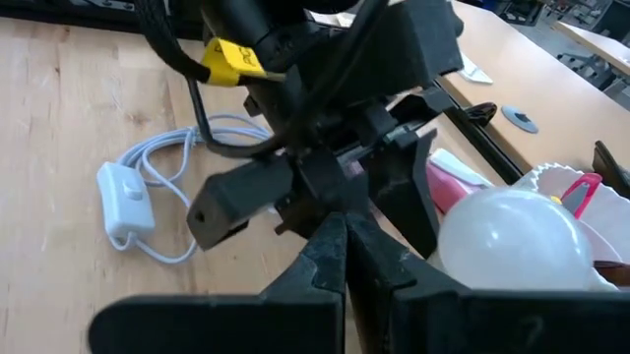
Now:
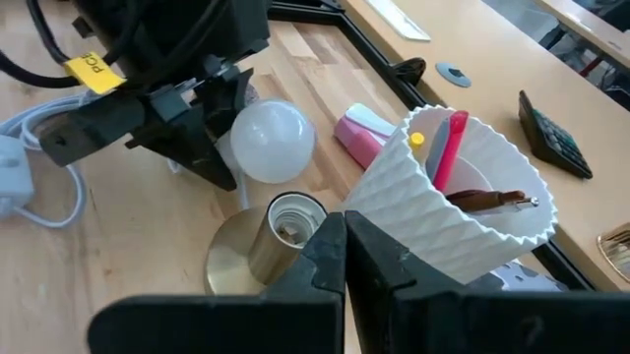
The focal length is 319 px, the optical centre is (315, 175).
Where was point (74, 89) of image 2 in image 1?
[177, 122]
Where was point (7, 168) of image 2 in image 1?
[132, 201]
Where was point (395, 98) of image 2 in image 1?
[466, 143]
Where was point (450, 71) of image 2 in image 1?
[516, 115]
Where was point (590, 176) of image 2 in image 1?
out of view
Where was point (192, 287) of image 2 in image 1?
hidden
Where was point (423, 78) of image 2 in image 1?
[492, 122]
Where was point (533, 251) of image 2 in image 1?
out of view
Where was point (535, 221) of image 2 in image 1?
out of view
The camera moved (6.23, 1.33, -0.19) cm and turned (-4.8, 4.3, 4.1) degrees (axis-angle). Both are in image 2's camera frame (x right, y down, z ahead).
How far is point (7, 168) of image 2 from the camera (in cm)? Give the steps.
Match in image 1: (132, 201)
Lens distortion: small
Corrected for the turn = (132, 201) rotated by (4.8, -4.3, -4.1) degrees = (101, 189)
Shift in x = 101 - 7 = 94 px
Pixels from centre = 101 - 315 = -214 px
Depth = (focal length * move right - pixels from centre * move ahead) / shift = (319 * 6.23 - (-214) * (-0.19)) / 94 = (1987.37 - 40.66) / 94 = 1946.71 / 94 = 20.7 cm
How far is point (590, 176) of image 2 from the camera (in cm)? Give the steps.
Match in image 1: out of view, so can't triangulate
Estimated depth ≈ 50.0 cm
